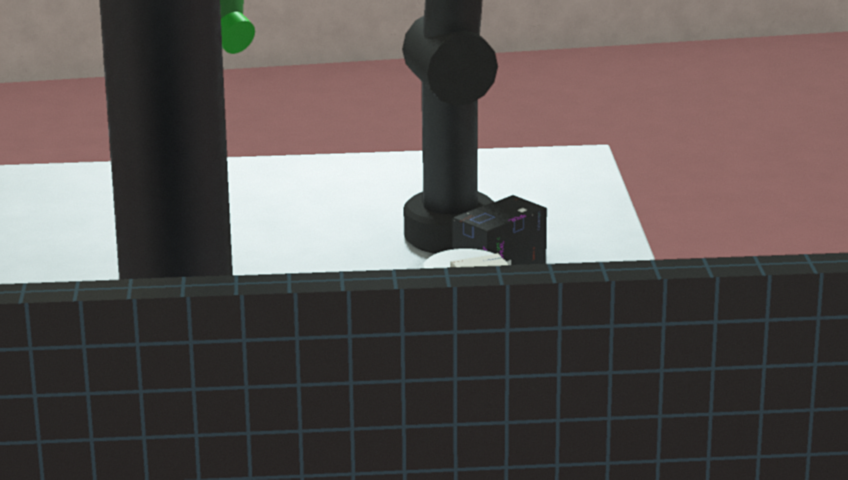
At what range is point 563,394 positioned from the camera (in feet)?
3.052

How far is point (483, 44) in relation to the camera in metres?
1.950

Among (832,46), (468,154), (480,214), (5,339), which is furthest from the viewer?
(832,46)

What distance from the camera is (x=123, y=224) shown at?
135.9 centimetres

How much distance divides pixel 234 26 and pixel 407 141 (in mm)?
2972

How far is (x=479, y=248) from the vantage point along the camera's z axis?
1860 mm

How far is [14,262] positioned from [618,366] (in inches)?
46.59

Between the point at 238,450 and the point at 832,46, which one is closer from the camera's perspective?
the point at 238,450

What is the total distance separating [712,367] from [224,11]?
829 mm

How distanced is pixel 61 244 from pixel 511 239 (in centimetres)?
45.6

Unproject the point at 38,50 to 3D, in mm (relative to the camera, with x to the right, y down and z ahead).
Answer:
(-887, -436, 4980)

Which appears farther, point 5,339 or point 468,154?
point 468,154

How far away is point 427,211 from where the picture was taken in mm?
2027

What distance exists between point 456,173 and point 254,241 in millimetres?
207

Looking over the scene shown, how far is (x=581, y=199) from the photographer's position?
7.022 feet

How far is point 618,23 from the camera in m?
5.181

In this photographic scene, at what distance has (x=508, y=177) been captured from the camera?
2194mm

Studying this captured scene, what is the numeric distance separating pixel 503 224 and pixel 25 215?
525mm

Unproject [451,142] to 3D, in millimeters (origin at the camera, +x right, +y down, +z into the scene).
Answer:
(25, -90, 1991)

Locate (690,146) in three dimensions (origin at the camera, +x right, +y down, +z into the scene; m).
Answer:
(0.566, -0.199, 4.594)

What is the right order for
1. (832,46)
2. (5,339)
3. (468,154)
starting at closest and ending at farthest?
(5,339)
(468,154)
(832,46)

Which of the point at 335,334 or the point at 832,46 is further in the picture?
the point at 832,46

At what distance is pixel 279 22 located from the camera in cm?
504.5
